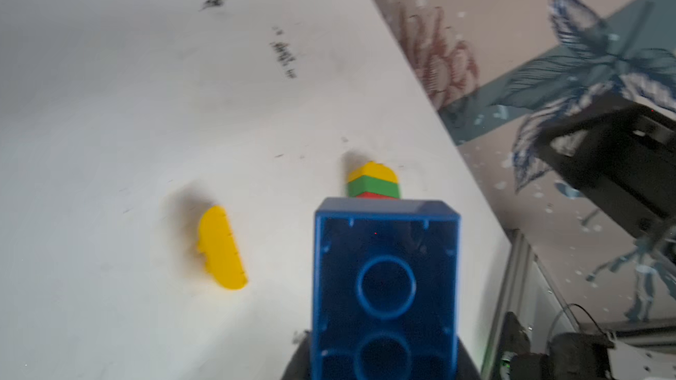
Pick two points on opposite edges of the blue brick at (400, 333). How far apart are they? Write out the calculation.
Real span ≈ 3.1 cm
Opposite edges: (312, 332), (455, 335)
Span in pixels = √((455 − 312)² + (335 − 332)²) = 143 px
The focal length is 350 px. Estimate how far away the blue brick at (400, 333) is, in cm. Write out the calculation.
Distance = focal length × real span ÷ span in pixels = 350 × 3.1 ÷ 143 = 7.6 cm
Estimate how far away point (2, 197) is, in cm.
21.3
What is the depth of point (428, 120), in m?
0.643
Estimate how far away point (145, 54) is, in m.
0.309
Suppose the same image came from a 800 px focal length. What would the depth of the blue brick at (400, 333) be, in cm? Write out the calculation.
Distance = focal length × real span ÷ span in pixels = 800 × 3.1 ÷ 143 = 17.3 cm
